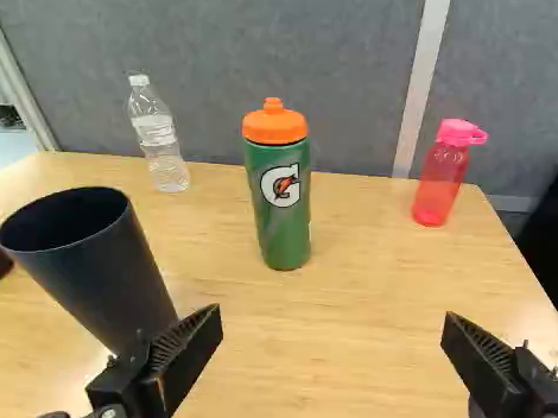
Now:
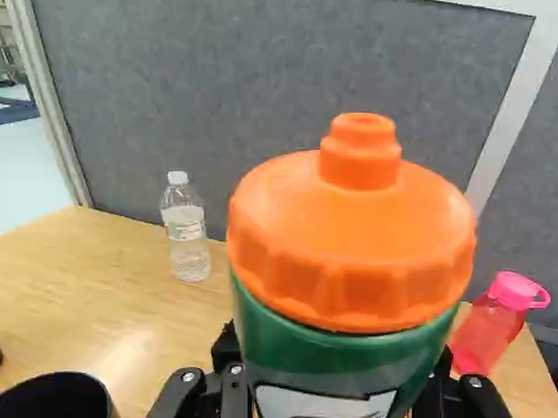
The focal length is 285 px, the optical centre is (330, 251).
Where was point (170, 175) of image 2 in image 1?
[131, 80]
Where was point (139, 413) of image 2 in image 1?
hidden
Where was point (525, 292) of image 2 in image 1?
[464, 128]
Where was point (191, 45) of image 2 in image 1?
out of view
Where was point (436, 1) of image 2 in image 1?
out of view
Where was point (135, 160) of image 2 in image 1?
[93, 90]
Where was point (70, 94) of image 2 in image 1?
[15, 28]
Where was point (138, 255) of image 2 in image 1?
[117, 180]
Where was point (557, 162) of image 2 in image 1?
[488, 20]
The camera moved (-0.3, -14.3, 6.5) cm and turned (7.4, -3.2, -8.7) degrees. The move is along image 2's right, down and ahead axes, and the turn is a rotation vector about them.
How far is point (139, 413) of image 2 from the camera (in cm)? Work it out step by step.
Same point in image 1: hidden, so can't triangulate
Depth ≈ 34.2 cm
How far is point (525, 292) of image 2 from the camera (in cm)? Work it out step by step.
Same point in image 1: (464, 128)
Lens distortion: small
Without the rotation = (464, 128) rotated by (-7.4, 3.2, 8.7) degrees = (492, 189)
Parallax in y = 189 - 292 = -103 px
Pixels from centre = 189 - 251 = -62 px
Depth = (focal length · move down - pixels from centre · move ahead) / parallax = (285 · (-14.3) - (-62) · 6.5) / (-103) = (-4075.5 - (-403)) / (-103) = -3672.5 / (-103) = 35.7 cm
